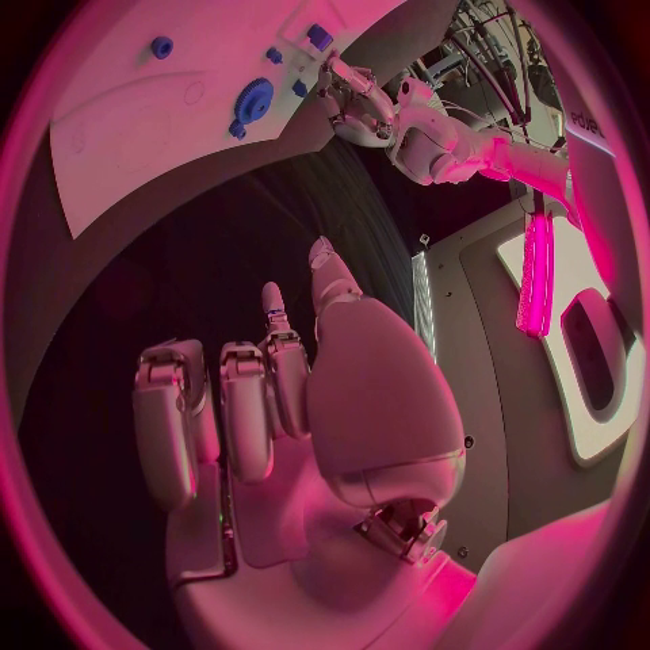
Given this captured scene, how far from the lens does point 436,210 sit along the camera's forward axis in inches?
79.39

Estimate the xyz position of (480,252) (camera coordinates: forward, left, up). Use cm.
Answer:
(159.6, -188.3, 67.9)

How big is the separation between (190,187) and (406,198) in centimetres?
256.1

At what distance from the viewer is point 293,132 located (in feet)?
1.188

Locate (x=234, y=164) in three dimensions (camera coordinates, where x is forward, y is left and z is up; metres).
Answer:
(0.291, 0.172, 0.259)

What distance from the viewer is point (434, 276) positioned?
1960 millimetres

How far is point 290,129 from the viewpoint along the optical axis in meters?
0.339

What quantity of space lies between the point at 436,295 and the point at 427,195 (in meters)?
1.149

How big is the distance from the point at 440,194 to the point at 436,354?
1779mm

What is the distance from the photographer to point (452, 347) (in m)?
1.352

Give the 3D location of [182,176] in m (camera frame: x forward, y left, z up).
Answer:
(0.188, 0.203, 0.174)

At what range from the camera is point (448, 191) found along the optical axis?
6.066ft

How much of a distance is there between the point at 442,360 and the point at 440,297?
0.667 m

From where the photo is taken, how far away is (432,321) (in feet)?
5.442

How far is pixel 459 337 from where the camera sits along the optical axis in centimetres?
134.7

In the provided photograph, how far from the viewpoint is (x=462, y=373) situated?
1182 mm
